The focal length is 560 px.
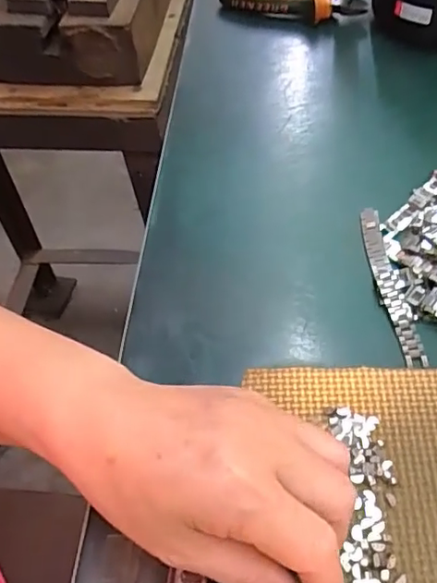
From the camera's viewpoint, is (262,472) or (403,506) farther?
(403,506)

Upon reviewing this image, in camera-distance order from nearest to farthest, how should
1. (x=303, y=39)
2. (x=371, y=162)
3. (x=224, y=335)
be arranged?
1. (x=224, y=335)
2. (x=371, y=162)
3. (x=303, y=39)

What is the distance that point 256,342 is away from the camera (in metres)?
0.339

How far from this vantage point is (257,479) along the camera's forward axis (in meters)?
0.215

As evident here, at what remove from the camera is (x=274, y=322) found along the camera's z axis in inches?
13.69

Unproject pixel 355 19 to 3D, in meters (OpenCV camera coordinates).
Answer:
(0.141, -0.280, 0.554)

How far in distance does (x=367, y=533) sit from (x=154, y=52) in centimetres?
46.2

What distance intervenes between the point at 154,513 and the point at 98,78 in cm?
41.6

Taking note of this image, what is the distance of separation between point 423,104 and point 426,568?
369 mm

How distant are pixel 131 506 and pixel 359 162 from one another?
1.056 feet

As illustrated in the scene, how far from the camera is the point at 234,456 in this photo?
217mm

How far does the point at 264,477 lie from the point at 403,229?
9.12 inches

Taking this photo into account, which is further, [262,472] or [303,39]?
[303,39]

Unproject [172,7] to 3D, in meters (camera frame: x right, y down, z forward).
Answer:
(-0.048, -0.307, 0.595)

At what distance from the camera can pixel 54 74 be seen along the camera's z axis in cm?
51.7

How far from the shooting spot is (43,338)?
11.57 inches

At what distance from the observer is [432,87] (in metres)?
0.481

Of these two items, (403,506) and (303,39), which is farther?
(303,39)

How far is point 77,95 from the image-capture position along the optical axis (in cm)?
51.0

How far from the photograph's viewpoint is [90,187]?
5.340 feet

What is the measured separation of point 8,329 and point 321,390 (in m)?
0.170

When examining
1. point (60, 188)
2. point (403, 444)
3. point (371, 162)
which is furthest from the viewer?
point (60, 188)

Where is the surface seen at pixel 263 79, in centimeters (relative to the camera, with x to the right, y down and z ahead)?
(4.3, -19.6, 50.5)
